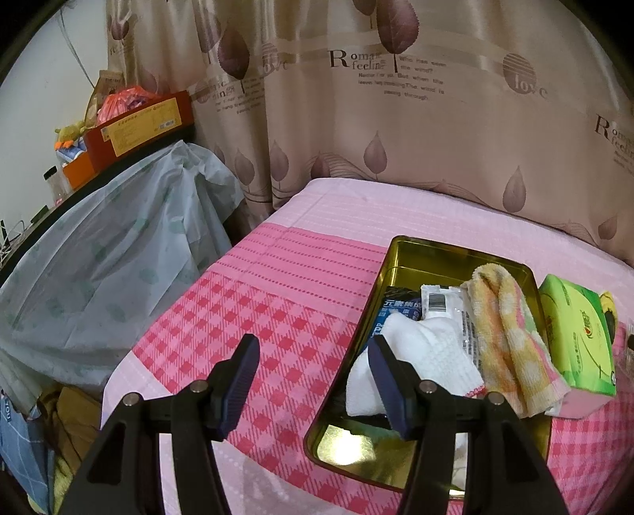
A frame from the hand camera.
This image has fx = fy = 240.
Of the two, the yellow-and-pink towel at [510, 332] and the pink checked bedspread at [254, 309], the farther is the pink checked bedspread.
In camera coordinates, the blue packet at [396, 304] has a depth of 227 millimetres.
The distance between the camera and the white packet at [440, 303] comes out to 178 millimetres.
